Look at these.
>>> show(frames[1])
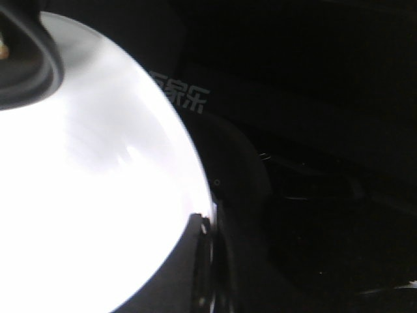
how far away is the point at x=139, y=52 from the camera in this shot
Estimated at 214mm.

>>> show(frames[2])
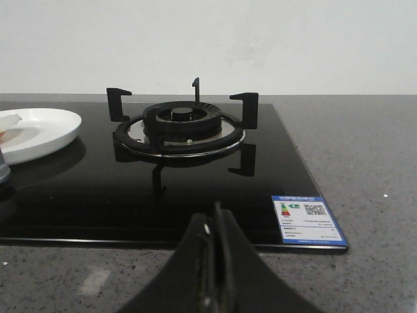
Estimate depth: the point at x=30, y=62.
I'd say 706mm.

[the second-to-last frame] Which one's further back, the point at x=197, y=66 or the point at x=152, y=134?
The point at x=197, y=66 is further.

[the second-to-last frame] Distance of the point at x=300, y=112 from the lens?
174mm.

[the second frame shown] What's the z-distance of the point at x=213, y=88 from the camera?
It's 715mm away.

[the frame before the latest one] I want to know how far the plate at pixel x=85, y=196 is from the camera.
The plate at pixel x=85, y=196 sits about 157mm away.

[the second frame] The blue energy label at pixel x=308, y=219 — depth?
Approximately 263mm.

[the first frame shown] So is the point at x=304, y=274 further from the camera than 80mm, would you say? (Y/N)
Y.

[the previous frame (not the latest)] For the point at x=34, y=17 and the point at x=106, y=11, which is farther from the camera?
It's the point at x=106, y=11.

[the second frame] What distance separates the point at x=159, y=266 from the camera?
Its depth is about 227mm.

